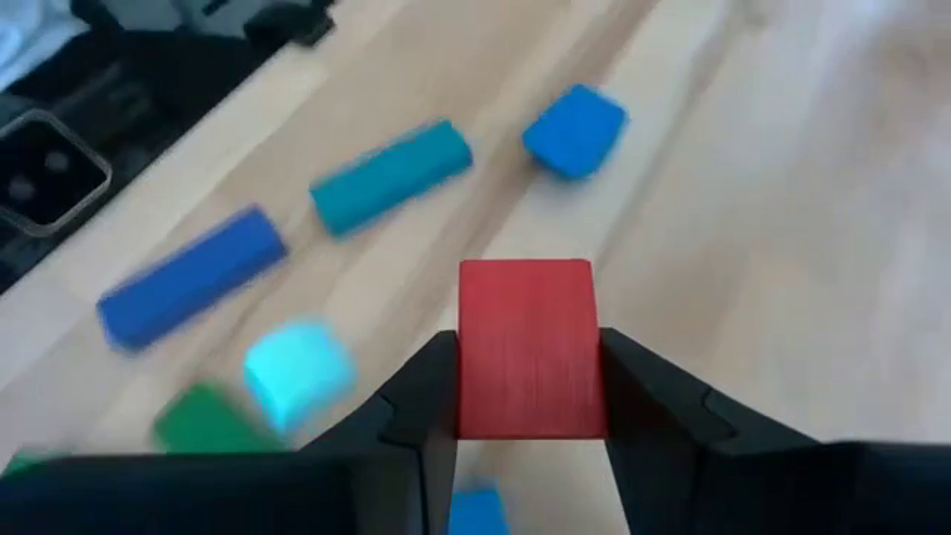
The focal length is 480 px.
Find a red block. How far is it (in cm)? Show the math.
Pixel: (526, 349)
Edges: (531, 260), (531, 439)
Size in the image = 439 - 260 = 179 px
True size: about 3.7 cm
Depth = focal length * true size / size in the image = 480 * 3.7 / 179 = 9.9 cm
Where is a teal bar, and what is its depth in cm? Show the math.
Pixel: (390, 176)
Edges: (318, 216), (463, 138)
Size in the image = sqrt((463 - 318)^2 + (216 - 138)^2) = 165 px
True size: about 7.4 cm
Depth = focal length * true size / size in the image = 480 * 7.4 / 165 = 21.5 cm
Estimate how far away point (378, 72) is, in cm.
27.3
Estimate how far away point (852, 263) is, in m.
0.19
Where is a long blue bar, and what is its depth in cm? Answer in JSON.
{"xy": [189, 278], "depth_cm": 19.7}
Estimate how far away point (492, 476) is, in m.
0.16
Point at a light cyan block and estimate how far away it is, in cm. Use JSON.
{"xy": [297, 369], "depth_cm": 17.0}
